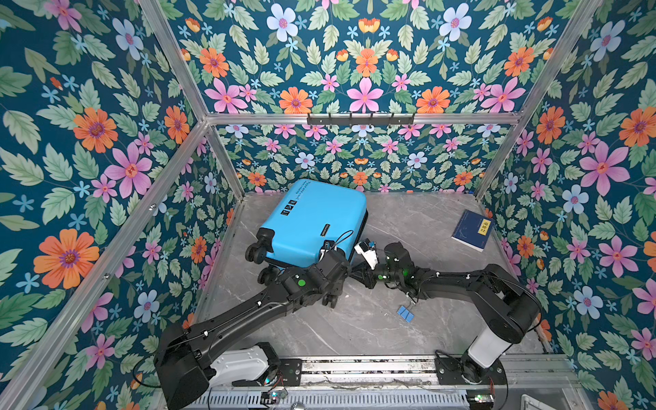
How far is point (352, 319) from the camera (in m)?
0.856
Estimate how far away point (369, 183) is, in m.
1.220
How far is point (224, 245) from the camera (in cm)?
109.9
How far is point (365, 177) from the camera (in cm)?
119.6
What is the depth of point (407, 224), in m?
1.114
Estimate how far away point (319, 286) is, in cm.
57.0
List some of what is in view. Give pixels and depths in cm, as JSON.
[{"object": "blue binder clip", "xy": [402, 311], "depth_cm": 85.4}]
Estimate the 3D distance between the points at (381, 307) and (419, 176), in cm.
63.5
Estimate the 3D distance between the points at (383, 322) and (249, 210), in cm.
76.5
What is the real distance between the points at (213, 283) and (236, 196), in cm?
45.0
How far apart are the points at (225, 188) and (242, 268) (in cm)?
39.9
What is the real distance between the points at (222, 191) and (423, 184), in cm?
93.6
